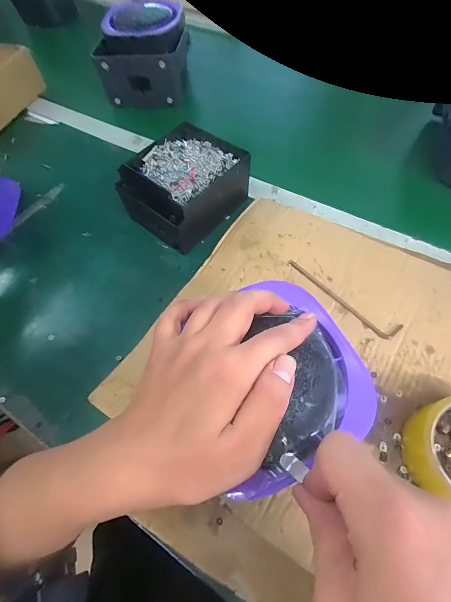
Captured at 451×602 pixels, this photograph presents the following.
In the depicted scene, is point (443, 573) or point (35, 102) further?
point (35, 102)

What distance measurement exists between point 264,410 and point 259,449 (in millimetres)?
20

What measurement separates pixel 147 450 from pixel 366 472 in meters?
0.111

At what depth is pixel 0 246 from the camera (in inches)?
17.60

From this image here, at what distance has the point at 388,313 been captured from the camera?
0.344 meters

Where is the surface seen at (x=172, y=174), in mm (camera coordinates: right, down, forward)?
(-66, -157, 392)

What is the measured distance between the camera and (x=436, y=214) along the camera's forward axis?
1.762 feet

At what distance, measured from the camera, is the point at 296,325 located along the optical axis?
220 mm

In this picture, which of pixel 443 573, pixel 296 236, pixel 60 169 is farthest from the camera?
pixel 60 169

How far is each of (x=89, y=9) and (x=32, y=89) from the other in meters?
0.417

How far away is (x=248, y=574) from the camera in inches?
9.60

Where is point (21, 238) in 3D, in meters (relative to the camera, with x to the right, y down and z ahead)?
(-0.294, -0.089, 0.452)

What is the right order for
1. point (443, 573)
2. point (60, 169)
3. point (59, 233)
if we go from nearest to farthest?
point (443, 573) → point (59, 233) → point (60, 169)

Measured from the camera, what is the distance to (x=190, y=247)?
0.416 m

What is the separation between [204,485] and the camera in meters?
0.157

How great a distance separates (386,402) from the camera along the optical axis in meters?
0.303

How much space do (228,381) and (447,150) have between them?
0.478 metres

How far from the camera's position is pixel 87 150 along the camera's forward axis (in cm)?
52.0

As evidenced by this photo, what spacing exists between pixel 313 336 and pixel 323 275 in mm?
157

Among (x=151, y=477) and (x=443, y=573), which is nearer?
(x=443, y=573)

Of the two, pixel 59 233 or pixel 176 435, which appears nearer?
pixel 176 435

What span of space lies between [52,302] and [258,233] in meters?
0.279

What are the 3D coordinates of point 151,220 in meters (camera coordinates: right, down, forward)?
(-0.097, -0.105, 0.413)
